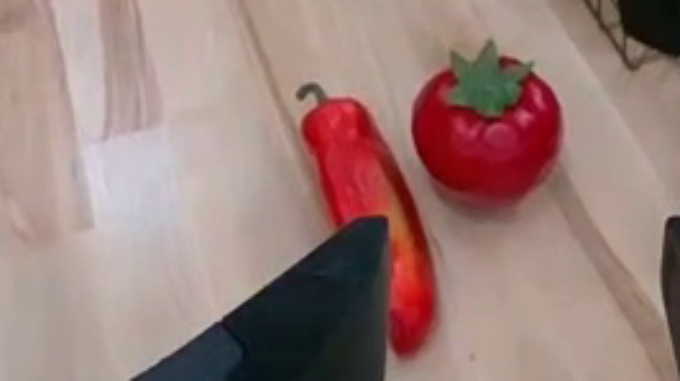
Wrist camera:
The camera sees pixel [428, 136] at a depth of 37 centimeters.
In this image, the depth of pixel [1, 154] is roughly 43 centimeters.
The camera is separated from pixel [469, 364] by 36 centimeters.
